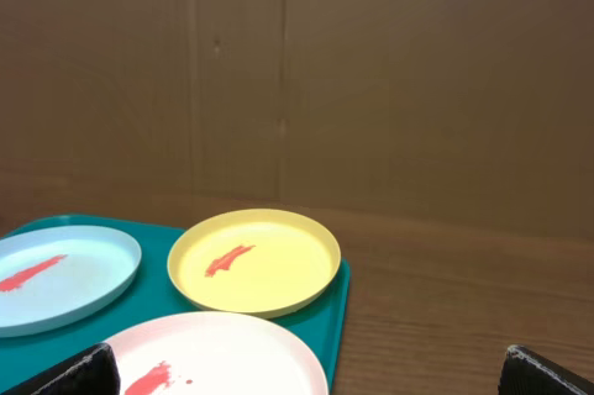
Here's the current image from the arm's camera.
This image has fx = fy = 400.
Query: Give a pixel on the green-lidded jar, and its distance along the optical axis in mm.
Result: I don't see the green-lidded jar anywhere in the frame.
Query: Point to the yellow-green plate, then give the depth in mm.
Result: [255, 261], 456 mm
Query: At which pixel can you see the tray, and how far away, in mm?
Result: [335, 324], 375 mm
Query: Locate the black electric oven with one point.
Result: This photo doesn't show any black electric oven.
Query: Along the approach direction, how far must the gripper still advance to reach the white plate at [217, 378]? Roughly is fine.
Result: Close to 155 mm.
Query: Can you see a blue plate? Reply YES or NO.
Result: YES
